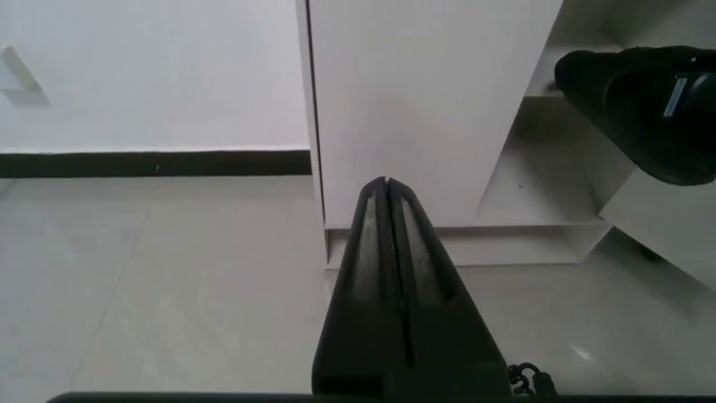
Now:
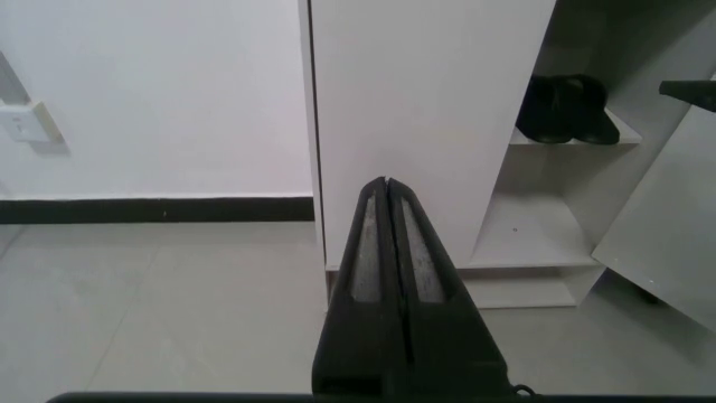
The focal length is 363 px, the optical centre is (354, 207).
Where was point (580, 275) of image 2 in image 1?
[584, 233]
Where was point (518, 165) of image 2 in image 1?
[528, 117]
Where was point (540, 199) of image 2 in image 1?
[549, 155]
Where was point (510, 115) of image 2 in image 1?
[528, 64]
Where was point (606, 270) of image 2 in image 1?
[612, 228]
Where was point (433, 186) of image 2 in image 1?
[439, 142]
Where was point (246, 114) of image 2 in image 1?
[237, 61]
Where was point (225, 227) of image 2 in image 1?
[220, 182]
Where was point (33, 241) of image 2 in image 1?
[22, 196]
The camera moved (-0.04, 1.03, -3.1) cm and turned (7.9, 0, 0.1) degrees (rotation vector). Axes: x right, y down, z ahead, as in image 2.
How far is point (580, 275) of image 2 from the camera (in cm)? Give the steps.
Same point in image 1: (584, 233)
Lens distortion: small
Corrected for the turn = (584, 233) rotated by (-7.9, 0, -0.1) degrees = (589, 284)
Disparity in x = 589 − 580 = 9 px, too small to triangulate
Depth by eye ≈ 76.1 cm
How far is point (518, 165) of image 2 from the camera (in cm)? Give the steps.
Same point in image 1: (528, 117)
Lens distortion: small
Corrected for the turn = (528, 117) rotated by (-7.9, 0, -0.1) degrees = (524, 168)
Disparity in x = 524 − 518 = 6 px, too small to triangulate
Depth by eye ≈ 84.9 cm
